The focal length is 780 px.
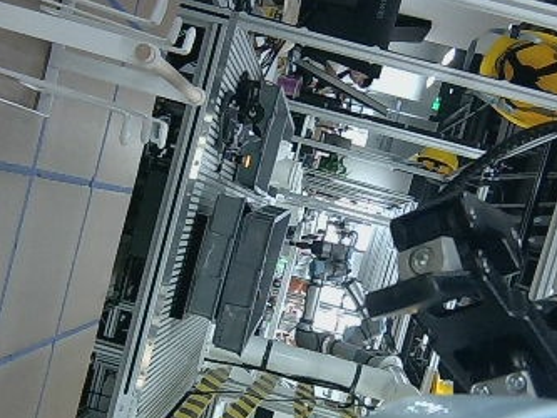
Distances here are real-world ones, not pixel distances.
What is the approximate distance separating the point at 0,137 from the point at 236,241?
1304mm

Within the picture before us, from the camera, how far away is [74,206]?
3.563 feet

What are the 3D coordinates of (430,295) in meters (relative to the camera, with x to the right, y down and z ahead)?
(0.051, 0.029, 0.258)

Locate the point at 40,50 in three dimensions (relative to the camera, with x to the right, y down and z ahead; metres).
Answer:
(-0.256, -0.170, 0.855)

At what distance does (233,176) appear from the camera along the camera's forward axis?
233.5cm

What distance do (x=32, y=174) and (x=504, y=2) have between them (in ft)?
2.817

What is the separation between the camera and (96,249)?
123.7cm

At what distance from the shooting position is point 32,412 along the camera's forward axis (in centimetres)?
111.8

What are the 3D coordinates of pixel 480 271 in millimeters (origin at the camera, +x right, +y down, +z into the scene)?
(72, 22, 274)

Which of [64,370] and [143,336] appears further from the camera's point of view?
[143,336]

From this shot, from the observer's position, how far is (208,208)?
2.133 meters

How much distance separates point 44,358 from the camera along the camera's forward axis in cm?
111.2

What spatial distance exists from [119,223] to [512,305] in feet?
3.641

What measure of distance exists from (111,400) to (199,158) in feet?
2.094

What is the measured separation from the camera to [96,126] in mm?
1093

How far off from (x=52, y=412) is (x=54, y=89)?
0.580m

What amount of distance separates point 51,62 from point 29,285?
288 millimetres

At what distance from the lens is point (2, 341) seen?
0.942 m

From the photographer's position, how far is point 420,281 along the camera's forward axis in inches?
10.23
